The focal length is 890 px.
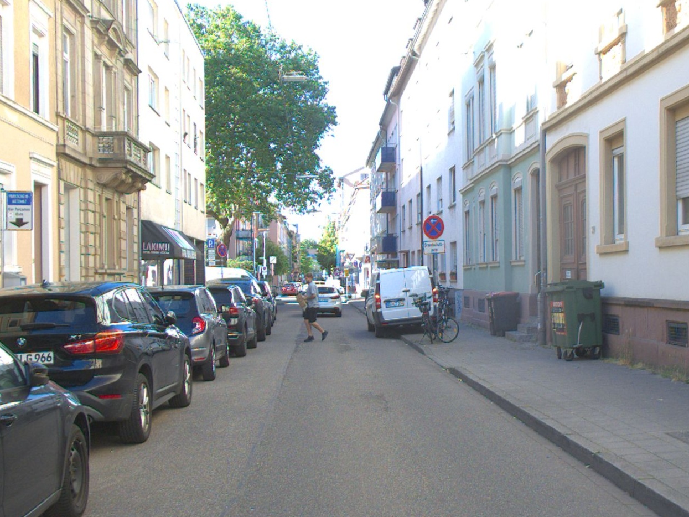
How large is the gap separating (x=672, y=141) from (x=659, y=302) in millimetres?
2312

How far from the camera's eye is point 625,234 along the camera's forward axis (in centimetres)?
1537

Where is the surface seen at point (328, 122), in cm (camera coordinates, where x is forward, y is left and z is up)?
(7615, 130, 1101)

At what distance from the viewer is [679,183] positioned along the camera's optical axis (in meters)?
13.0

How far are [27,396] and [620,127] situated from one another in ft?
39.9

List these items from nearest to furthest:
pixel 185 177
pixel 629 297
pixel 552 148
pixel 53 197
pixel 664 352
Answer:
1. pixel 664 352
2. pixel 629 297
3. pixel 552 148
4. pixel 53 197
5. pixel 185 177

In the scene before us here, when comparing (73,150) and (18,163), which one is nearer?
(18,163)

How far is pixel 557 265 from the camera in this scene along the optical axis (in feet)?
63.8

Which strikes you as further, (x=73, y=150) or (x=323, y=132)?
(x=323, y=132)

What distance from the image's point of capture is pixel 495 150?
82.0 ft

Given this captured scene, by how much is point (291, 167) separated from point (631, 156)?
54.0 meters

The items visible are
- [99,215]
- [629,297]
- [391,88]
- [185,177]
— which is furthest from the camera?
[391,88]

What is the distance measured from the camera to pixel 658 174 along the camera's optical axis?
13.4 m

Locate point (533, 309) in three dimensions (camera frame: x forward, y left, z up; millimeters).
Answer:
(21606, -4629, -1194)

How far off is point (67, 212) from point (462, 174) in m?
14.0

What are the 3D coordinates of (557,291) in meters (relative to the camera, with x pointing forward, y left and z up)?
(15.78, -3.82, -0.56)

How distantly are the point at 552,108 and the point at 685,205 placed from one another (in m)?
7.03

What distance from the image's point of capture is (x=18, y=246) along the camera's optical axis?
65.1 feet

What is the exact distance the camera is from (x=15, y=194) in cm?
1809

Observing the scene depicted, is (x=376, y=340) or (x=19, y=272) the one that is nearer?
(x=19, y=272)

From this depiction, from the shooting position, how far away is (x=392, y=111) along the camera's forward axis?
58697 millimetres

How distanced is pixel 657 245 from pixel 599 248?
2.67 metres

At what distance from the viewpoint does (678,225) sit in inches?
511
